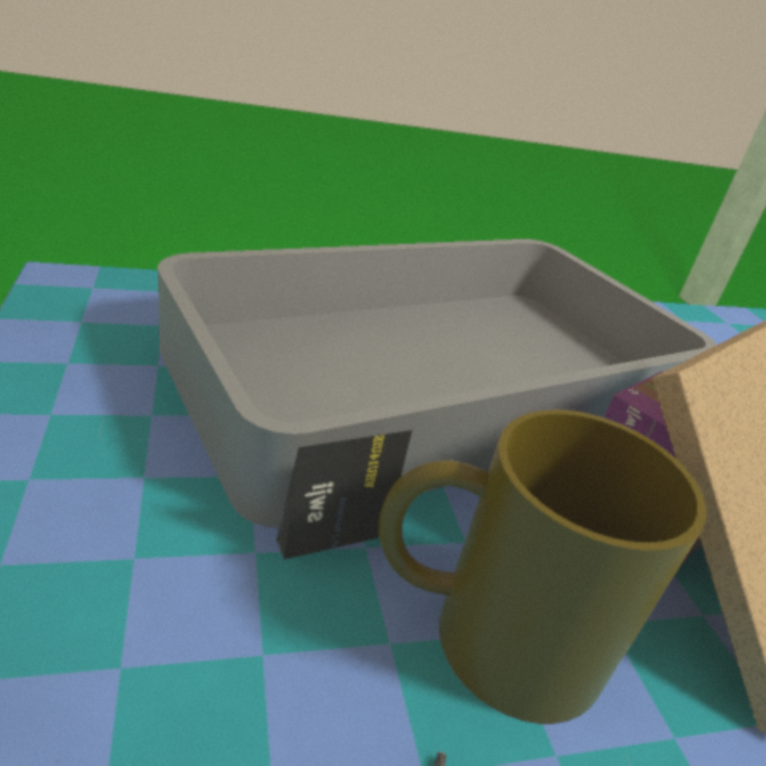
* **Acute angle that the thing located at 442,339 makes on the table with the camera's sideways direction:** 29°
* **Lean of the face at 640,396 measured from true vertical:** 90°
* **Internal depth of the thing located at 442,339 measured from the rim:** 0.05 m
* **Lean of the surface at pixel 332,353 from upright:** 90°
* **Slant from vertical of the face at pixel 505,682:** 0°
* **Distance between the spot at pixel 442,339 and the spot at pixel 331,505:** 0.24 m
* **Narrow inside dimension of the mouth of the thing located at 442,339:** 0.19 m
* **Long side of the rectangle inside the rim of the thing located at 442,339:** 0.33 m
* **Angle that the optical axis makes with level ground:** 32°
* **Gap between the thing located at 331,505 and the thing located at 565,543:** 0.03 m
